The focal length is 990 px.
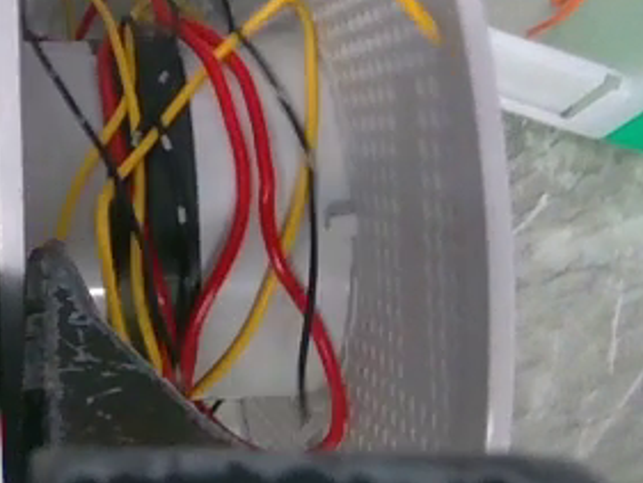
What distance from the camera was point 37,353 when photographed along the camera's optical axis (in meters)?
0.095

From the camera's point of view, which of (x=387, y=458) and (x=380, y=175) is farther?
(x=380, y=175)

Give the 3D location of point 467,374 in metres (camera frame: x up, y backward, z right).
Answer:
(-0.018, -0.148, 0.019)

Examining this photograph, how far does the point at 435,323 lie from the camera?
156mm

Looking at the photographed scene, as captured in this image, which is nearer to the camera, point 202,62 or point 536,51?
point 202,62

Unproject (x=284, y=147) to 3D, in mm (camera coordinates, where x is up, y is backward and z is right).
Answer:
(17, -186, -7)

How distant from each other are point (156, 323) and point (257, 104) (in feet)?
0.145

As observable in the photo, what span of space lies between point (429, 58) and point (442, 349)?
0.140ft

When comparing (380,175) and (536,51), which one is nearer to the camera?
(380,175)

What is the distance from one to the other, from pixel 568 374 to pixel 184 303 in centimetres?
24.8

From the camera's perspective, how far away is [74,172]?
7.23 inches

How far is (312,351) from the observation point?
0.620 feet

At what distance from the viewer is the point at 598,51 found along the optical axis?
32.9 cm

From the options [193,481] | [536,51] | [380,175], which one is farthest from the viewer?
[536,51]

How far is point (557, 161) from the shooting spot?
1.231 feet

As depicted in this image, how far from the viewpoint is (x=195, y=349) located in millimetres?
185

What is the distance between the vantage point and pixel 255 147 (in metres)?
0.183

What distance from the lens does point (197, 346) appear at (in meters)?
0.187

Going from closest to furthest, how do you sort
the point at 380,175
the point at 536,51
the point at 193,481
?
the point at 193,481 < the point at 380,175 < the point at 536,51

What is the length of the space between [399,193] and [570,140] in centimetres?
22.3

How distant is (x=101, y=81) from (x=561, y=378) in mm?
261

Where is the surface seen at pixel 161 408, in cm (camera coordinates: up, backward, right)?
(-1.4, -8.5, -1.4)

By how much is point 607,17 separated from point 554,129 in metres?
0.051
